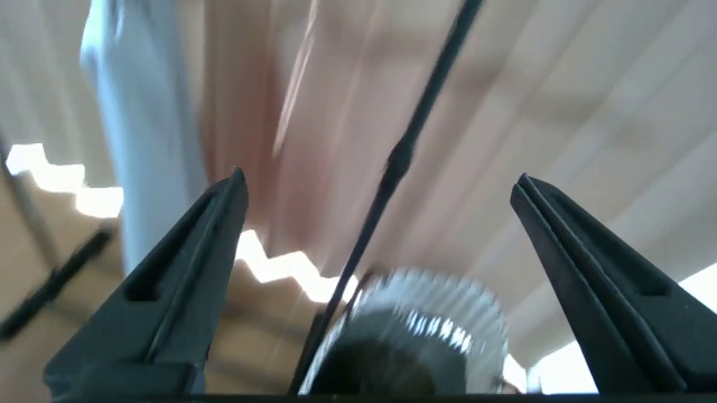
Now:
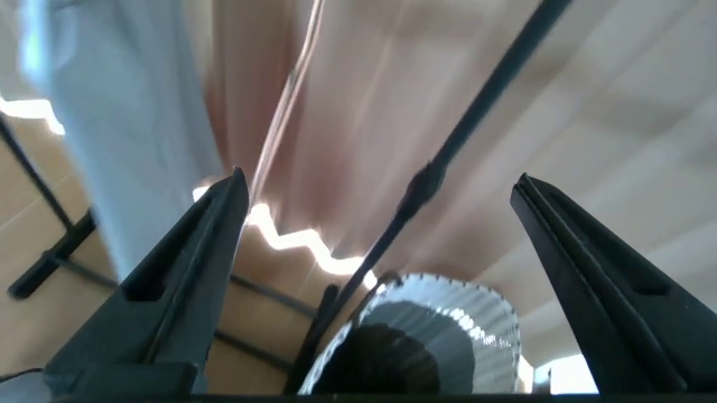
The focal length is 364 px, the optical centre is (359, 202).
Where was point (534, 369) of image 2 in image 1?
[526, 371]
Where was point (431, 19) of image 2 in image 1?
[389, 44]
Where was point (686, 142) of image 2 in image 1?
[610, 130]
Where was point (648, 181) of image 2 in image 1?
[589, 169]
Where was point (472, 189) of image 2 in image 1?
[442, 195]
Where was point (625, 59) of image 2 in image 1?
[547, 64]
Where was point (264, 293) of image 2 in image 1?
[255, 321]
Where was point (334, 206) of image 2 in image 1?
[318, 228]
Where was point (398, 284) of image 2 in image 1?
[384, 283]
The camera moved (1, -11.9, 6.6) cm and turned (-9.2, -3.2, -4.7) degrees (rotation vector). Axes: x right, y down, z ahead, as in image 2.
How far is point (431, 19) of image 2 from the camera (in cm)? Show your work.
Same point in image 1: (389, 44)
Lens distortion: small
Without the rotation = (389, 44) rotated by (9.2, 3.2, 4.7) degrees = (430, -29)
Parallax in y = -29 - 19 = -48 px
Pixels from centre = -29 - 202 = -231 px
Depth = (focal length * move down - pixels from centre * move ahead) / parallax = (364 * (-11.9) - (-231) * 6.6) / (-48) = (-4331.6 - (-1524.6)) / (-48) = -2807 / (-48) = 58.5 cm
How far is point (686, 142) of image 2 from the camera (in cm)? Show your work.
Same point in image 1: (610, 130)
Lens distortion: small
Without the rotation = (610, 130) rotated by (9.2, 3.2, 4.7) degrees = (661, 86)
Parallax in y = 86 - 142 = -56 px
Pixels from centre = 86 - 202 = -116 px
Depth = (focal length * move down - pixels from centre * move ahead) / parallax = (364 * (-11.9) - (-116) * 6.6) / (-56) = (-4331.6 - (-765.6)) / (-56) = -3566 / (-56) = 63.7 cm
